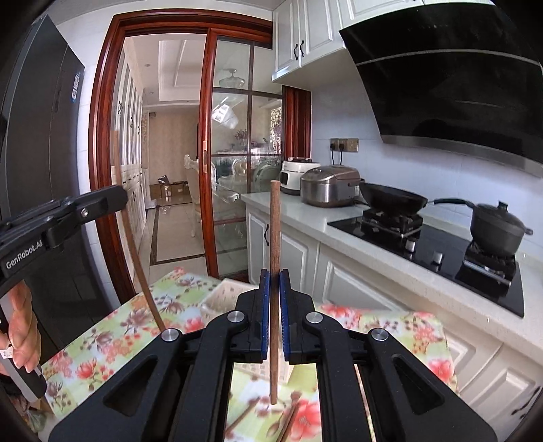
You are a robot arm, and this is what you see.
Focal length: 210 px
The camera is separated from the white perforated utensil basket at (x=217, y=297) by three hundred nineteen millimetres.
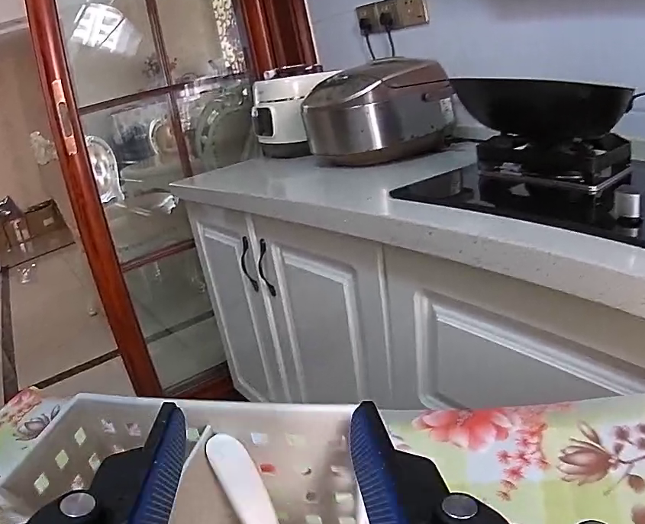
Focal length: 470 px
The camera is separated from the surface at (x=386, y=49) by one thousand two hundred forty millimetres.
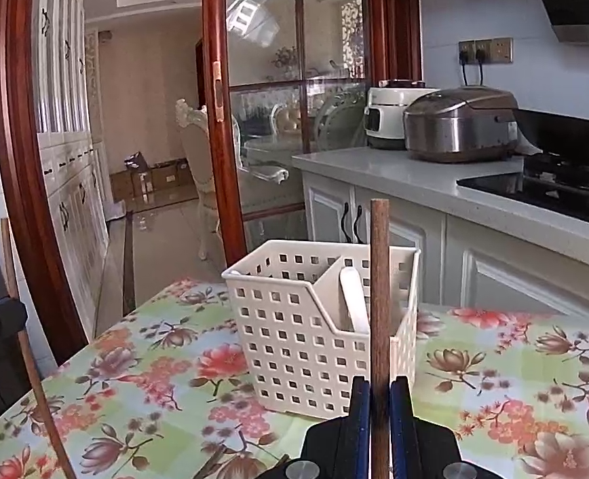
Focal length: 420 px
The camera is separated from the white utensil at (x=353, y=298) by three hundred sixty millimetres.
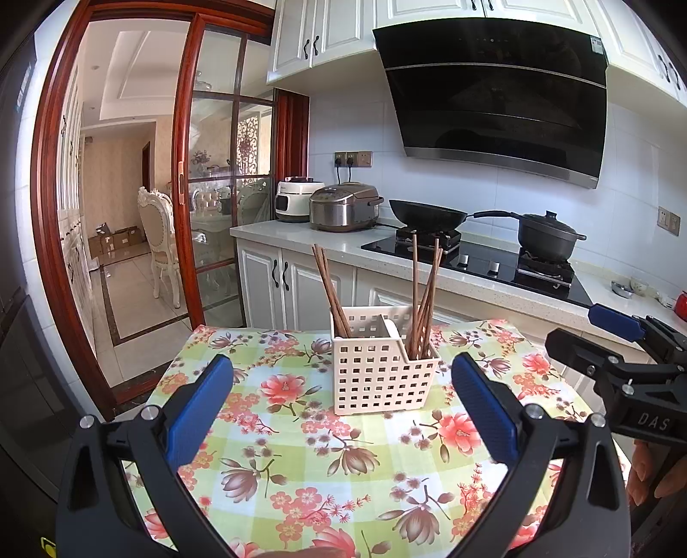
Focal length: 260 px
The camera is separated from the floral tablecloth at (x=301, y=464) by two hundred eighty-two millimetres.
